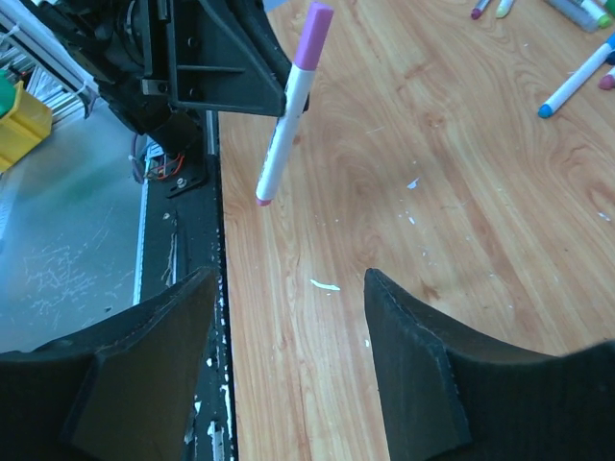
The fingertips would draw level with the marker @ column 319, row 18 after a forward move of 11.0 centimeters.
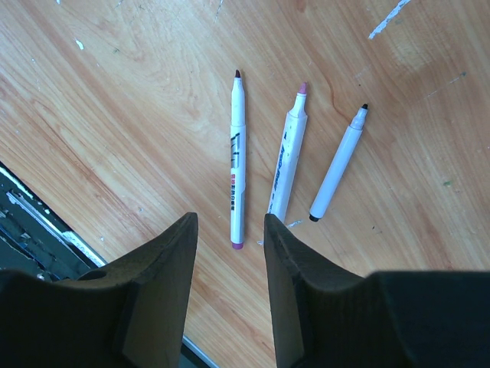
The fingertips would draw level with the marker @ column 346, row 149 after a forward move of 5.2 centimeters.
